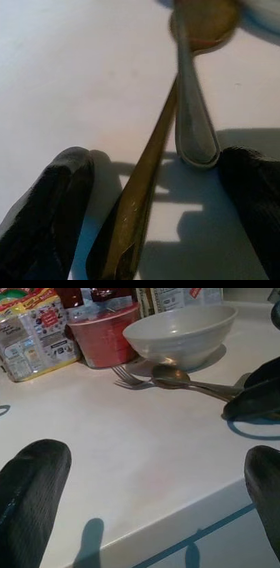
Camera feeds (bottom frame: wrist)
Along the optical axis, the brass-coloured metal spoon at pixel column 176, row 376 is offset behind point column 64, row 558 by 18.3 cm.
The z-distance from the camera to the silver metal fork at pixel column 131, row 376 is 41.5 cm.
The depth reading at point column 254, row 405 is 24.1 cm.
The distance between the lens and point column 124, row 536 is 18.3 cm.
